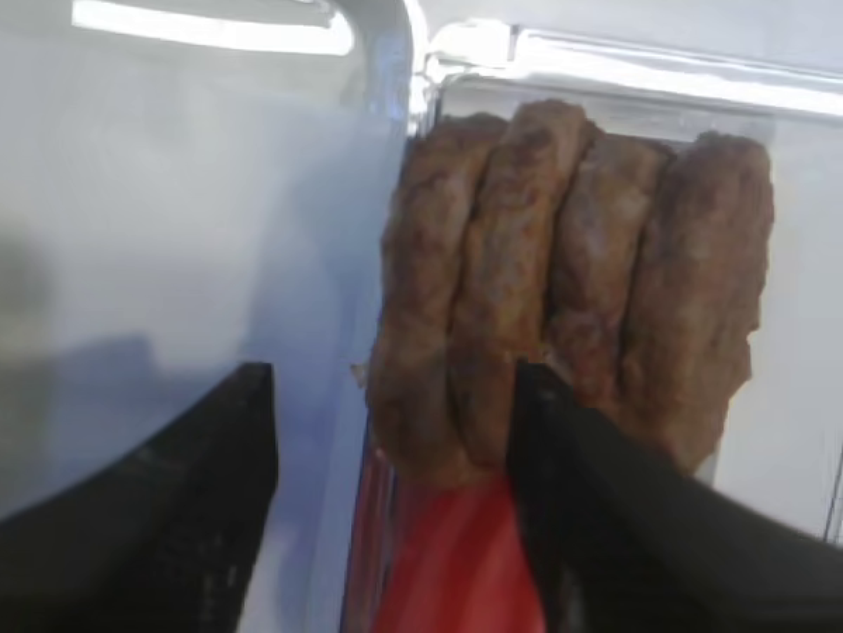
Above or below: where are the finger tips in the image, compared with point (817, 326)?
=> below
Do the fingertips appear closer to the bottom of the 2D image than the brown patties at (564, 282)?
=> yes
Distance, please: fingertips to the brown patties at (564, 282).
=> 5.4 cm
